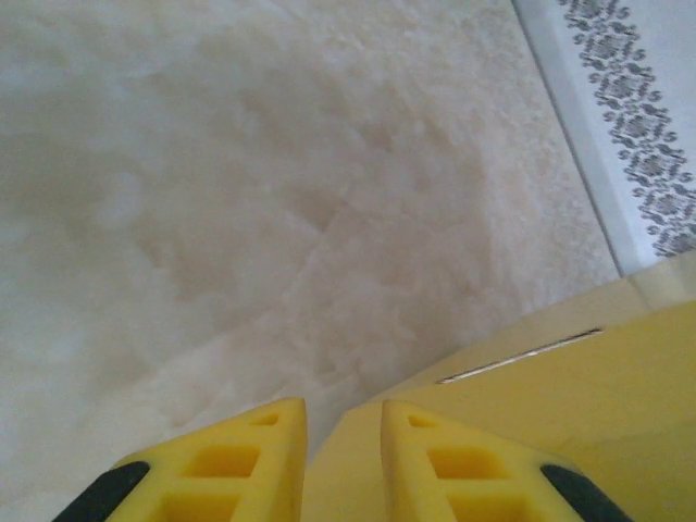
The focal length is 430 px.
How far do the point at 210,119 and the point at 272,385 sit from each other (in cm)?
13.2

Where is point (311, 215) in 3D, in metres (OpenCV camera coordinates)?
(-0.016, -0.027, 0.239)

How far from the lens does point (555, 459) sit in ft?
0.22

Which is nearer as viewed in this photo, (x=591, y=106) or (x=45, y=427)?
(x=45, y=427)

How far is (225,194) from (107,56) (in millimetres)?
76

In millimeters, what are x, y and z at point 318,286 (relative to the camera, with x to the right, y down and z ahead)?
(-12, 12, 230)

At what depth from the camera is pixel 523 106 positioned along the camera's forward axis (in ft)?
1.67

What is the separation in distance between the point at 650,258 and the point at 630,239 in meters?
0.04

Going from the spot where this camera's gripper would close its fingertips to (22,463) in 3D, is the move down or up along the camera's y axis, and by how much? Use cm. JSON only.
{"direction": "down", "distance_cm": 2.8}

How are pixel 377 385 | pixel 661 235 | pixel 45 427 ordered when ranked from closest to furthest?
pixel 45 427
pixel 377 385
pixel 661 235

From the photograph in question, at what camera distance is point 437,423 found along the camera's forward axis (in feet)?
0.26

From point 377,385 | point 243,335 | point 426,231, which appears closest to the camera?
point 243,335

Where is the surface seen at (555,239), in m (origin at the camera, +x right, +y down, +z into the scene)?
(0.238, -0.028, 0.474)

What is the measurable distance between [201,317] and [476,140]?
12.58 inches

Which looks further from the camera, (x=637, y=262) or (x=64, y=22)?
(x=637, y=262)

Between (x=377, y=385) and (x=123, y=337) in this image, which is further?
(x=377, y=385)

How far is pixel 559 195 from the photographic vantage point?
51.7cm

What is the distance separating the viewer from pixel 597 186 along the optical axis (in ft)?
2.12

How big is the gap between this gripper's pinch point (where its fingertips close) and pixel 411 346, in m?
0.18

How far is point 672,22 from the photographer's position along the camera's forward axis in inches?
21.27

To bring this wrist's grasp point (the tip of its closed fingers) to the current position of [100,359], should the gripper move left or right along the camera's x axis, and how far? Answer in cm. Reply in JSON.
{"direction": "left", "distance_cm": 8.8}

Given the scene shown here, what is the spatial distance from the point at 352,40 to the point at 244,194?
16.8cm

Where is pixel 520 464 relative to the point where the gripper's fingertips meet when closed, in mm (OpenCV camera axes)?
(26, -4, -30)

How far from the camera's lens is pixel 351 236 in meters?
0.26

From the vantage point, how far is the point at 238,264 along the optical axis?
0.20 m

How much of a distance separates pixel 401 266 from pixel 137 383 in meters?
0.17

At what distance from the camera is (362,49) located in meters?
0.31
